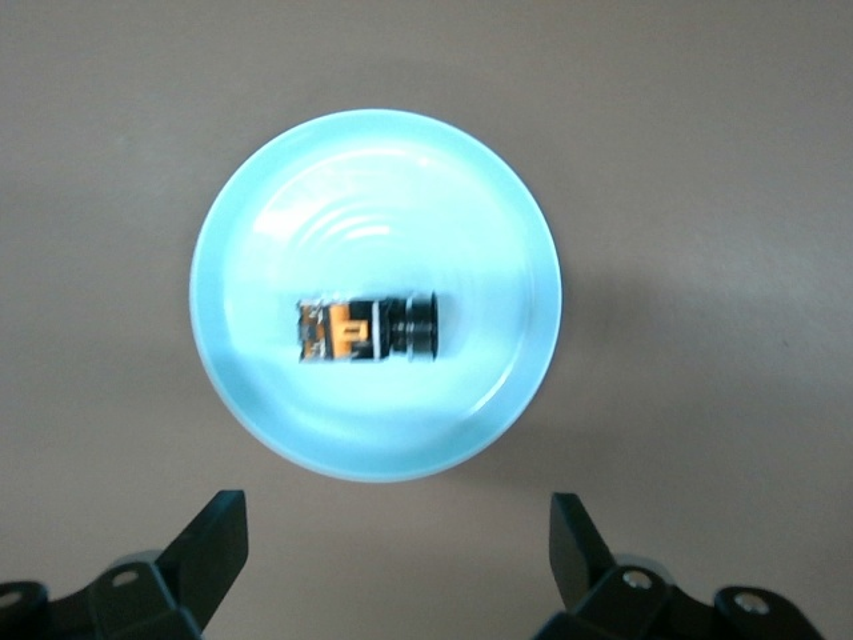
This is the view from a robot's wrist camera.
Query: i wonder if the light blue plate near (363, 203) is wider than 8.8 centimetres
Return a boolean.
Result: True
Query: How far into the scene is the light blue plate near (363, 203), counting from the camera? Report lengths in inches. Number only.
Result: 10.4
